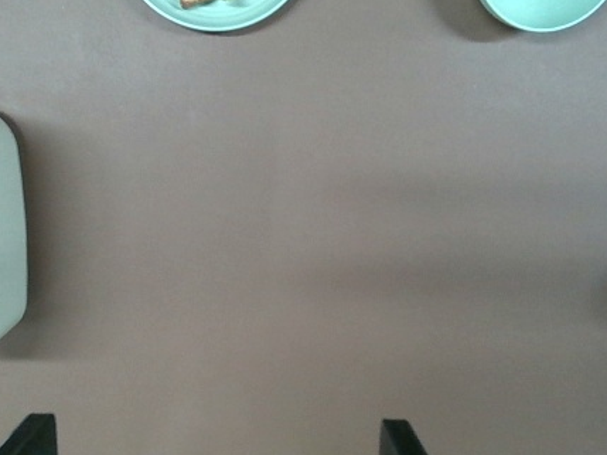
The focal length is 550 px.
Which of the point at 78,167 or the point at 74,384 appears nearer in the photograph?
the point at 78,167

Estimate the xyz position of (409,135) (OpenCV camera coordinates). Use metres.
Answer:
(0.111, -0.097, 0.596)

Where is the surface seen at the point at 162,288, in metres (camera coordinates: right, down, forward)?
(-0.162, 0.070, 0.611)

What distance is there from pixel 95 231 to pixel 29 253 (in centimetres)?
8.1

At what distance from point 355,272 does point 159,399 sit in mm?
279

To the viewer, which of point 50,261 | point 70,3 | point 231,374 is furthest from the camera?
point 231,374

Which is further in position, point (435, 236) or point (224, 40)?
point (435, 236)

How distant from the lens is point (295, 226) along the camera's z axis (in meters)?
0.607

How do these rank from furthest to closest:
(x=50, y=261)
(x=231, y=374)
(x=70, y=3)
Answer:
1. (x=231, y=374)
2. (x=50, y=261)
3. (x=70, y=3)

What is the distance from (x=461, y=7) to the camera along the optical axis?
57.2 centimetres

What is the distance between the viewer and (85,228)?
0.590 m

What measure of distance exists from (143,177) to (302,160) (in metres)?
0.172

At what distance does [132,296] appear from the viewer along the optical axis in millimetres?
611

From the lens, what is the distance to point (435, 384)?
66.3 centimetres

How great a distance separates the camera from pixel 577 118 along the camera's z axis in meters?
0.606

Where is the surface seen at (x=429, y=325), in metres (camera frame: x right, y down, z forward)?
(0.144, 0.113, 0.645)

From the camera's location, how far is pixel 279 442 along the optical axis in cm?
66.5

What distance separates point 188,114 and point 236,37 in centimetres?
9.2

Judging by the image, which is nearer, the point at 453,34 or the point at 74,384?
the point at 453,34

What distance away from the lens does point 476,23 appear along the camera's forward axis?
22.70 inches

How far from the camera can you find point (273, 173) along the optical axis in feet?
1.947

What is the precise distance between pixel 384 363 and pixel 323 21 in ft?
1.264

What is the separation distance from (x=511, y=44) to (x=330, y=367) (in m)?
0.400
